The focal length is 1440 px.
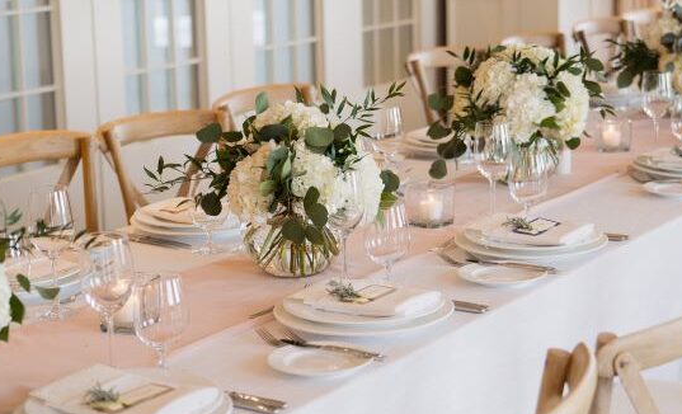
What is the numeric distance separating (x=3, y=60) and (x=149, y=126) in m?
1.50

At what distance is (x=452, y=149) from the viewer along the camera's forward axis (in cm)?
363

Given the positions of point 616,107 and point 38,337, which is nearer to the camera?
point 38,337

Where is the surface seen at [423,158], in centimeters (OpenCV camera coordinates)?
(25, -15, 428)

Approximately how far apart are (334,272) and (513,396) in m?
0.47

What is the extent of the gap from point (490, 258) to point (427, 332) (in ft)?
1.53

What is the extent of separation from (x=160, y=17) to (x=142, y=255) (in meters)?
3.08

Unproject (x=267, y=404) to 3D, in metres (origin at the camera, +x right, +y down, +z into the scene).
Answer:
(-0.12, 0.31, 2.24)

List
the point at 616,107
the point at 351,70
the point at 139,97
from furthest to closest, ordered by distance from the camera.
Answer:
the point at 351,70, the point at 139,97, the point at 616,107

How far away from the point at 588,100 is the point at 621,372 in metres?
1.59

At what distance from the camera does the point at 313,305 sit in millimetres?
2646

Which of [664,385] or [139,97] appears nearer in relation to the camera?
[664,385]

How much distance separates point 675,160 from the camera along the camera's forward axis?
12.8 ft

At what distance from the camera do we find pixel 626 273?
3203mm

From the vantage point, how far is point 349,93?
292 inches

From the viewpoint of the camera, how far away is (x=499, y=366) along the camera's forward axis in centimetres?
275

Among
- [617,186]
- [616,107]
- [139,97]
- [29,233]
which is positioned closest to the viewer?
[29,233]

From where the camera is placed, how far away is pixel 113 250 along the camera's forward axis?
245 centimetres

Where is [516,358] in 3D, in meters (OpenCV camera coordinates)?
(0.34, 0.29, 2.80)

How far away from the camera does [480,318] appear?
8.81ft

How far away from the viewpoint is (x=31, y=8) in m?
5.56

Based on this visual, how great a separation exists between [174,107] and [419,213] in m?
3.06

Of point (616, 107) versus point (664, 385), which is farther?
point (616, 107)
